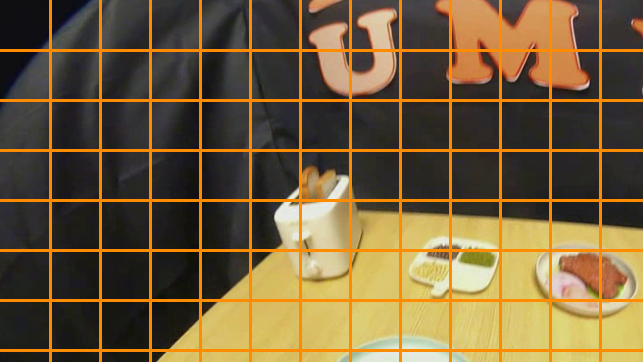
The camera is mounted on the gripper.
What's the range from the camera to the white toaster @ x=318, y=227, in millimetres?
564

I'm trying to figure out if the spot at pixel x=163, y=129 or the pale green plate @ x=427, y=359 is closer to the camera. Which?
pale green plate @ x=427, y=359

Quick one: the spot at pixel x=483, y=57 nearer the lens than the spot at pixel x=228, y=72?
Yes

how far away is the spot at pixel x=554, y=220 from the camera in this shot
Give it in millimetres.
600

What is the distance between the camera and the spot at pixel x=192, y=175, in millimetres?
916

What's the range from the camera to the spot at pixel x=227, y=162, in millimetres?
1020

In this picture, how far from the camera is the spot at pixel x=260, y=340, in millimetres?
452

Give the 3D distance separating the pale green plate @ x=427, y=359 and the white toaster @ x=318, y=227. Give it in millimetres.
337

